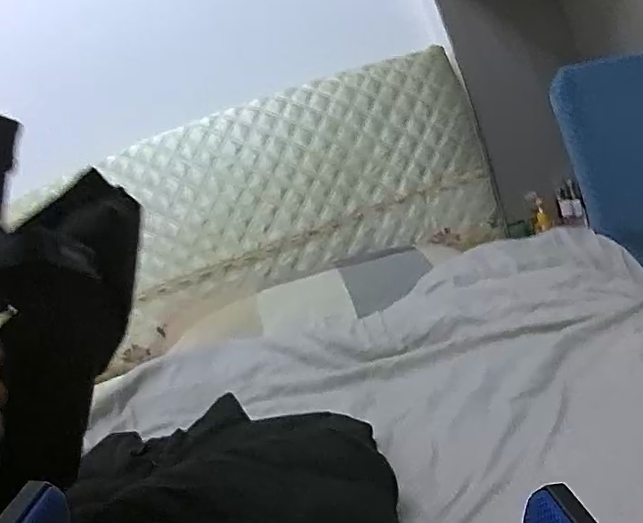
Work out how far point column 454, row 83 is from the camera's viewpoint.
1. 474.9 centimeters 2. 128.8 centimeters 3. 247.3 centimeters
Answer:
2.
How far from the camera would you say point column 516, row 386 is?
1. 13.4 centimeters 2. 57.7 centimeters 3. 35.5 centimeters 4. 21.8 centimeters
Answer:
2.
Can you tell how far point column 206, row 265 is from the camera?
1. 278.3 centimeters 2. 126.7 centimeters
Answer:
2.
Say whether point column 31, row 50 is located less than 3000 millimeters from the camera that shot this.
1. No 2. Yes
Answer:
2.
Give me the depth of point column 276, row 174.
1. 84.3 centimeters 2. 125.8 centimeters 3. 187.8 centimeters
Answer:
2.
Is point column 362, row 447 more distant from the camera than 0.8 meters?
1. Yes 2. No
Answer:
2.
